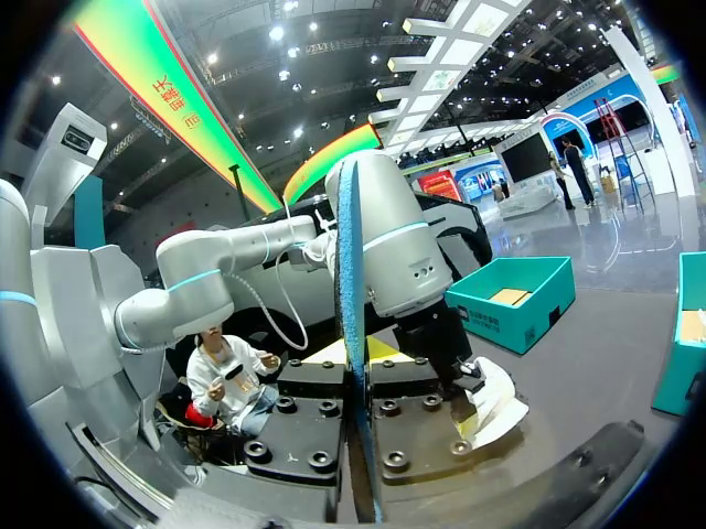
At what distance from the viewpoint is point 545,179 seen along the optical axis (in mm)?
4574

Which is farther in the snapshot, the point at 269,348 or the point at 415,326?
the point at 269,348

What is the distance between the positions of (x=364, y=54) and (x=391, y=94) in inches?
62.93

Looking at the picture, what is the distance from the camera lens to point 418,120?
21.978 ft

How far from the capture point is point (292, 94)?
15.775 ft

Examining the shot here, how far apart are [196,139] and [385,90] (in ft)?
16.965

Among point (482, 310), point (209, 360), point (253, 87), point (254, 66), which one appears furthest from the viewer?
point (253, 87)

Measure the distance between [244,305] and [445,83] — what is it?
25.115 ft

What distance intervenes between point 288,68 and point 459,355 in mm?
6168

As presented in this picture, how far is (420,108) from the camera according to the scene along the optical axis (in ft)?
20.730

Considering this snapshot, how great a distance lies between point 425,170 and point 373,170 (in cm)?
804.0

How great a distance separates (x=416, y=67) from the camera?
187.75 inches

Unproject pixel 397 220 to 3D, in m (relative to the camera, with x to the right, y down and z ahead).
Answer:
(0.040, -0.033, 0.232)

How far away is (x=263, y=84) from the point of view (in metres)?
4.195

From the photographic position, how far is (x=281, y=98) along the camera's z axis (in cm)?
480.2

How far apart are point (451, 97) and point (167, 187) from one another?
957.3 cm

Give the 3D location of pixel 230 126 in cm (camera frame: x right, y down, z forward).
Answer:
(-331.1, -330.7, 473.3)

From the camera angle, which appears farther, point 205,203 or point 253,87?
point 205,203

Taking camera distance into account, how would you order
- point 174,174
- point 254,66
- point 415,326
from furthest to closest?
1. point 174,174
2. point 254,66
3. point 415,326

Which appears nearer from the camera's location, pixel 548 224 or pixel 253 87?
pixel 548 224

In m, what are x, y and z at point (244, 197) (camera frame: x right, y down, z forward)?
(-3.127, -1.545, 5.777)

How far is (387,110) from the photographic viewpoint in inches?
245.57

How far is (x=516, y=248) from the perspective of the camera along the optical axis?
3.279 metres
